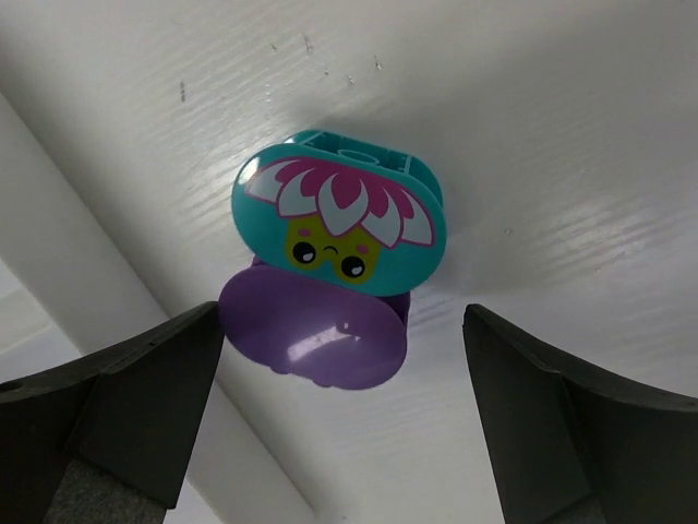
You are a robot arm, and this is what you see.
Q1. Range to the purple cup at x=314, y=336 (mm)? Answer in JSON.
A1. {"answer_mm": 133}

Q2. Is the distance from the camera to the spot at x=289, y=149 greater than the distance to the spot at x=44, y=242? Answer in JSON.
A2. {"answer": false}

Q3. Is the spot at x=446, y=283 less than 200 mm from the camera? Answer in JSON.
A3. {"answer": true}

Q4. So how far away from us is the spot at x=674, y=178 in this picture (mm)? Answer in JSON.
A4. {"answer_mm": 133}

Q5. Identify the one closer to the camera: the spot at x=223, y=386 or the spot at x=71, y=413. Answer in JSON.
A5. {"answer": "spot at x=71, y=413"}

